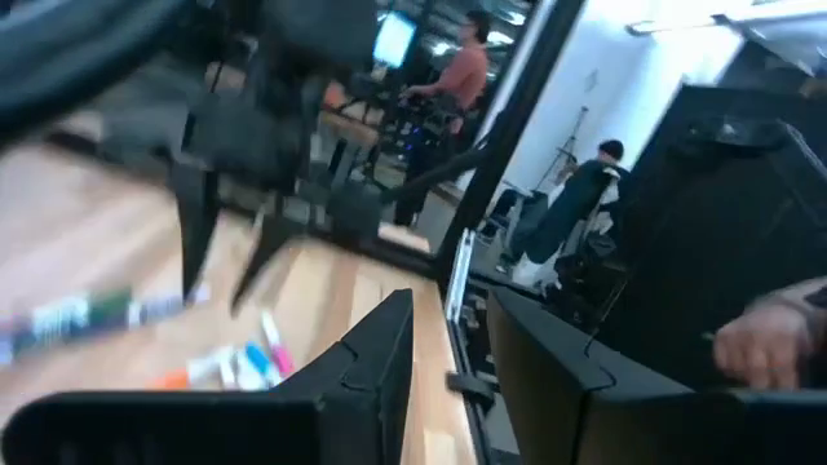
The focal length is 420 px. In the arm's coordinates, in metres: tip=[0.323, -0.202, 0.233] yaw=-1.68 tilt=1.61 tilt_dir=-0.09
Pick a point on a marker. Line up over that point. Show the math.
Marker: pixel (279, 353)
Going straight down, the gripper lands: below the picture
Offset right in the picture ~ -0.069 m
Offset up in the picture ~ 0.257 m
Picture right, in the arm's axes = (cos(yaw), sin(yaw)) = (cos(-1.68), sin(-1.68)) = (-0.109, -0.994)
Picture up, in the arm's axes = (-sin(yaw), cos(yaw)) = (0.994, -0.109)
Move = offset right * picture right + offset up * picture up = -0.069 * (-0.109, -0.994) + 0.257 * (0.994, -0.109) = (0.263, 0.041) m
Goal = tip + move = (0.323, -0.202) + (0.263, 0.041) = (0.586, -0.161) m
Length of the move = sqrt(0.263**2 + 0.041**2) = 0.266 m
Lined up to begin with (within 0.02 m)? 0.266 >= 0.02, so no
